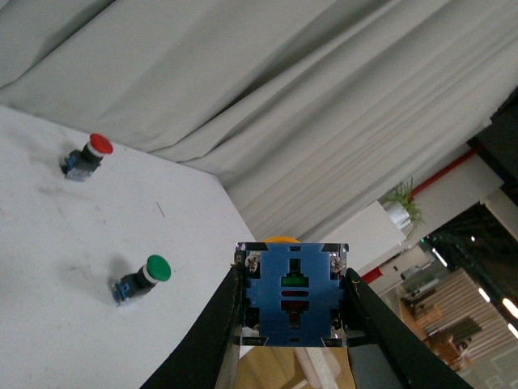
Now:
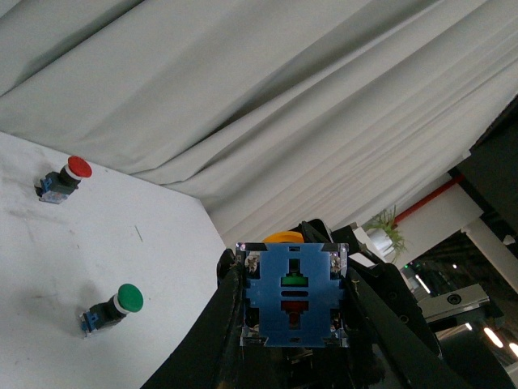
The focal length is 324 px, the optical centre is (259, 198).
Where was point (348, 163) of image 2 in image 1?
[364, 134]
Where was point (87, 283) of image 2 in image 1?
[116, 255]
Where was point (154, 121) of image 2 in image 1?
[170, 96]
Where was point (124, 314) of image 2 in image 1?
[153, 284]
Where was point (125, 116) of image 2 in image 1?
[141, 92]
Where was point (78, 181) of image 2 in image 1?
[101, 158]
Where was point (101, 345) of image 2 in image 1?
[133, 313]
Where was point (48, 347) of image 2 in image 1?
[85, 314]
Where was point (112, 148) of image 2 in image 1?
[130, 126]
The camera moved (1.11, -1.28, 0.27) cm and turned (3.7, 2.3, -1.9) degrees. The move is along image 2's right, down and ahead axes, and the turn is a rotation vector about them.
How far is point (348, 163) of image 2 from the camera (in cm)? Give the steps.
In image 1: (364, 134)
Lens distortion: small
Corrected for the turn = (364, 134) rotated by (-3.7, -2.3, 1.9) degrees = (350, 159)
Shift in y = 159 - 163 = -4 px, too small to triangulate
Estimated depth ≈ 114.9 cm
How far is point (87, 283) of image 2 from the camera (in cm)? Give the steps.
In image 1: (116, 255)
Lens distortion: small
Corrected for the turn = (116, 255) rotated by (-3.7, -2.3, 1.9) degrees = (96, 273)
Shift in y = 273 - 283 = -10 px
Pixels from centre = 273 - 198 = 75 px
Depth = (focal length × move down - pixels from centre × move ahead) / shift = (324 × (-1.28) - 75 × 0.27) / (-10) = (-414.72 - 20.25) / (-10) = -434.97 / (-10) = 43.5 cm
